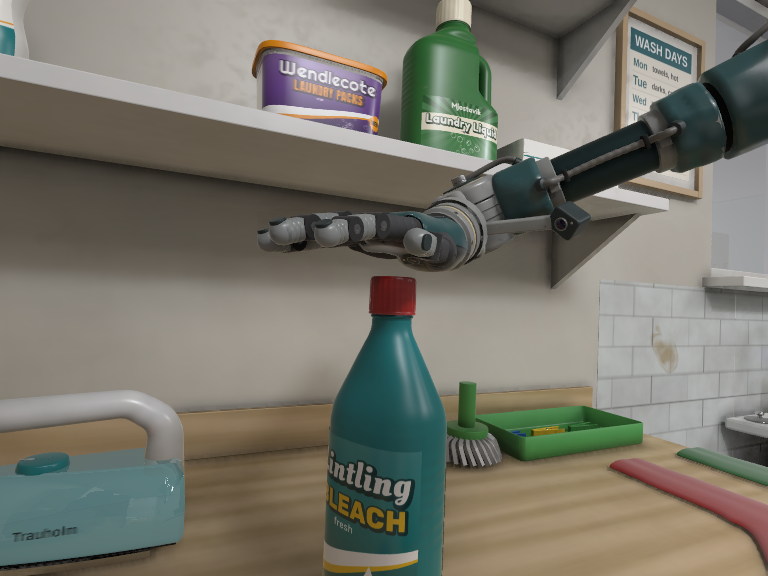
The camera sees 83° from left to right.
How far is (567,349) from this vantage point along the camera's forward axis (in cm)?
99.0

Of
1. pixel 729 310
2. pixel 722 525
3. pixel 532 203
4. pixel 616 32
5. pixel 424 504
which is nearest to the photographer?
pixel 424 504

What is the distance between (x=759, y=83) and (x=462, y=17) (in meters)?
0.476

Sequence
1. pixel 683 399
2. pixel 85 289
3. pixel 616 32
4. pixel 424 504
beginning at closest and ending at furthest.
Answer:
pixel 424 504
pixel 85 289
pixel 616 32
pixel 683 399

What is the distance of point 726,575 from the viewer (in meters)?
0.415

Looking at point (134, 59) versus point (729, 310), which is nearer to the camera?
point (134, 59)

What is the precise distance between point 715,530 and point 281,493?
0.515 meters

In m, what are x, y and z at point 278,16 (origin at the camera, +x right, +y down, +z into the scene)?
(-0.175, -0.449, 0.718)

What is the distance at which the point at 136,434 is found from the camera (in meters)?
0.614

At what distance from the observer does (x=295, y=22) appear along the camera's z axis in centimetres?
73.0

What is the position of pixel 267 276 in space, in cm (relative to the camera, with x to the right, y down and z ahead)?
(-19.0, -1.9, 70.7)

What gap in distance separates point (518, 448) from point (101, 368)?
63.6 cm

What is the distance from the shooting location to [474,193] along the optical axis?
422 millimetres

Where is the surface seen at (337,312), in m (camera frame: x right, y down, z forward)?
(-0.081, 0.043, 0.757)

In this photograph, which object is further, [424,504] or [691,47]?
[691,47]

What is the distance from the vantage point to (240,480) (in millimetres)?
581

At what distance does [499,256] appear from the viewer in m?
0.909

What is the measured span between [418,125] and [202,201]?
349 mm

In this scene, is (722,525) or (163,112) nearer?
(163,112)

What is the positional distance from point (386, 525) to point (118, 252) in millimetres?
547

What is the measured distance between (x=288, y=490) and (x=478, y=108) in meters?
0.616

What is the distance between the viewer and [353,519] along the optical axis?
0.973ft

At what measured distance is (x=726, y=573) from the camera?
1.373ft
